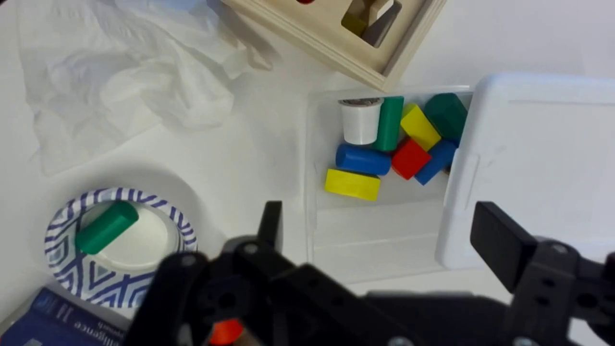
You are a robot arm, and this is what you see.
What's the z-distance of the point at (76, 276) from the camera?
Depth: 38.5 cm.
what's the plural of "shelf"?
shelves
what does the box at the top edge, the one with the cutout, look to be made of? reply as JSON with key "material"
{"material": "wood"}
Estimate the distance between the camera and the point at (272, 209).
It's 14.7 cm away.
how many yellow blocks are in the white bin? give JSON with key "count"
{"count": 2}
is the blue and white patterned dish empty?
no, green block in it
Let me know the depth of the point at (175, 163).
Looks like 38.9 cm.
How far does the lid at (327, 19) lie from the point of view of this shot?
I'd estimate 24.5 cm.
